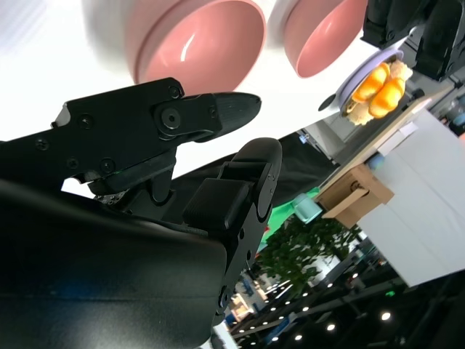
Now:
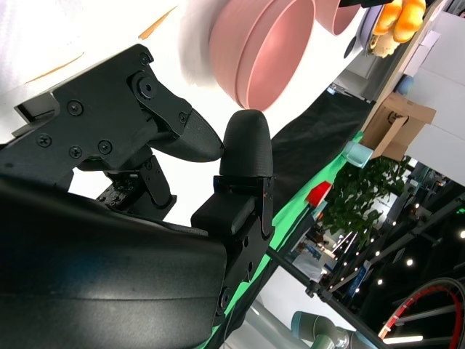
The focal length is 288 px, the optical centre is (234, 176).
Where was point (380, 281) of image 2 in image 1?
[298, 337]
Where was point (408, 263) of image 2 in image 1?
[329, 328]
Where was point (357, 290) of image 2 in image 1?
[275, 339]
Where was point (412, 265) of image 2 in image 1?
[332, 330]
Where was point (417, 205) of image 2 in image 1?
[355, 275]
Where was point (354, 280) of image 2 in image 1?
[275, 328]
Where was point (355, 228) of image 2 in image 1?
[292, 278]
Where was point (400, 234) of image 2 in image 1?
[331, 297]
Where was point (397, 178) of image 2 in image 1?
[345, 244]
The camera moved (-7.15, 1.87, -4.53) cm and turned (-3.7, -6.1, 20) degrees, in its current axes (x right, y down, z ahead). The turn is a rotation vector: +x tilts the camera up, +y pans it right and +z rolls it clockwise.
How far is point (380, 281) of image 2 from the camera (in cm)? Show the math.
Match in image 1: (298, 337)
Lens distortion: small
With the camera's turn undone = (298, 337) rotated by (3.7, 6.1, -20) degrees = (377, 283)
Shift in x = 377 − 380 = -3 px, too small to triangulate
Depth ≈ 490.3 cm
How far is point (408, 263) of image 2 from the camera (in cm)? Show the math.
Match in image 1: (329, 328)
Lens distortion: small
With the camera's turn undone = (329, 328) rotated by (3.7, 6.1, -20) degrees = (406, 265)
Shift in x = 406 − 408 = -2 px, too small to triangulate
Depth ≈ 487.2 cm
